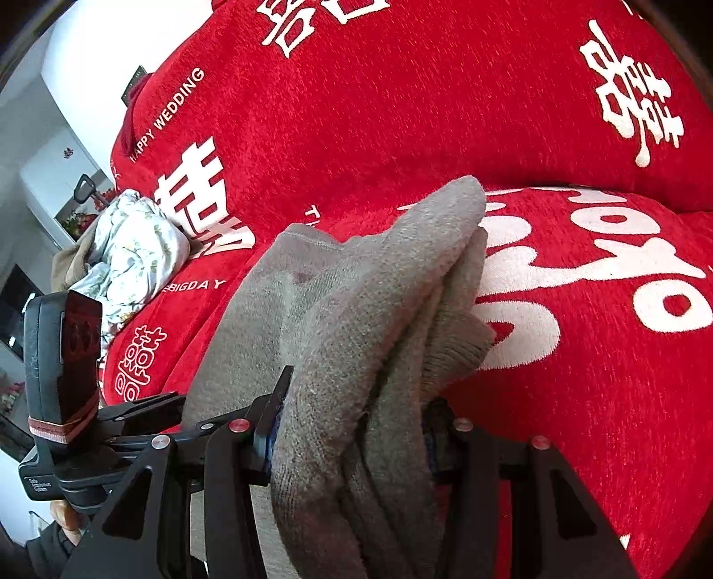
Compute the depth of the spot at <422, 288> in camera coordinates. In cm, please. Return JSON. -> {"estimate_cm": 8.3}
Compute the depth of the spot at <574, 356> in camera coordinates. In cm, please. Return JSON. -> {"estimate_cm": 13.5}
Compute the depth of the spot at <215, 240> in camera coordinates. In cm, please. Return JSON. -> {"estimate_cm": 65.9}
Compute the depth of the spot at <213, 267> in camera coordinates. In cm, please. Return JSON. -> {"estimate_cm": 55.2}
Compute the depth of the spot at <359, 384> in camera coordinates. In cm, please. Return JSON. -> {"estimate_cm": 7.2}
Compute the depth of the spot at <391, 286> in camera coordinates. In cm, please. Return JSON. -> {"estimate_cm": 8.2}
